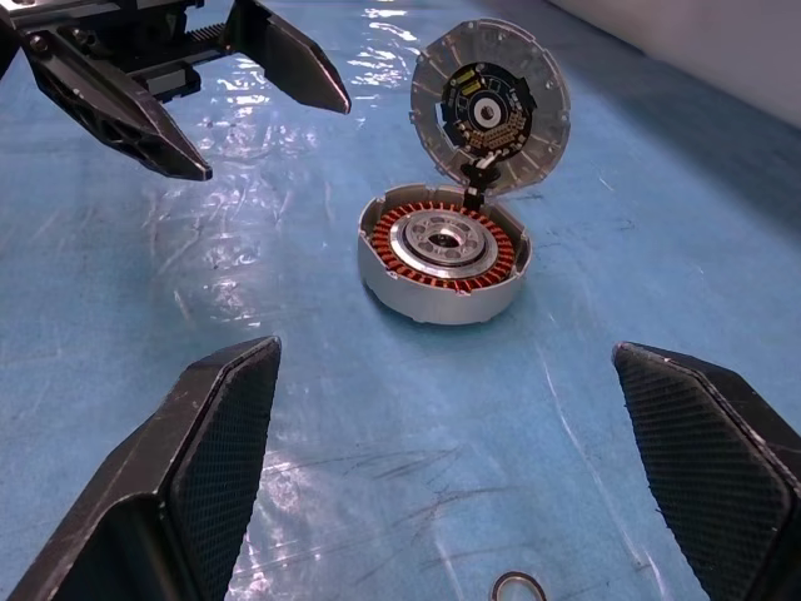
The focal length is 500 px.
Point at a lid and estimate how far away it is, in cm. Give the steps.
Location: (491, 97)
Opposite edges: (452, 30), (529, 184)
Size in pixels = sqrt((529 - 452)**2 + (184 - 30)**2) = 172 px
Actual size ~ 8.8 cm
Depth = focal length * actual size / size in pixels = 500 * 8.8 / 172 = 25.6 cm
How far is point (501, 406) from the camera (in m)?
0.231
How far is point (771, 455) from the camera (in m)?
0.063
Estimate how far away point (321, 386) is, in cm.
23.1
